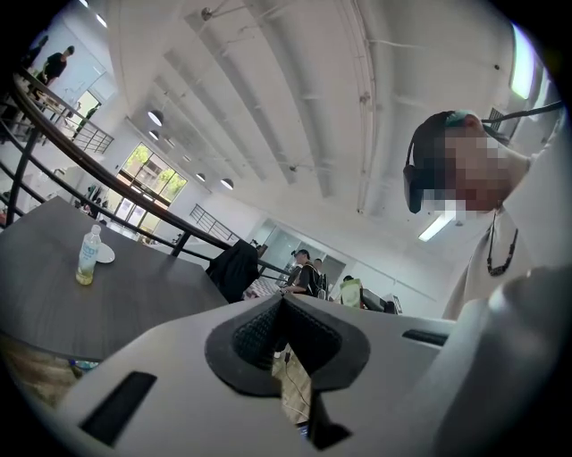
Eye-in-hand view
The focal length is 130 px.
Query: depth from camera for the spot at (273, 261)
A. 869 centimeters
B. 488 centimeters
C. 2763 centimeters
D. 1550 centimeters
Result: B.
Query: Of the spot at (239, 134) and the spot at (194, 246), which one is farther from the camera?
A. the spot at (239, 134)
B. the spot at (194, 246)
Result: A.
Query: Distance from camera: which is greater, the spot at (206, 191) or the spot at (286, 196)?
A. the spot at (206, 191)
B. the spot at (286, 196)
Result: A.
Query: Estimate the distance between the camera and the spot at (257, 162).
A. 254 centimeters
B. 394 centimeters
C. 164 centimeters
Result: B.
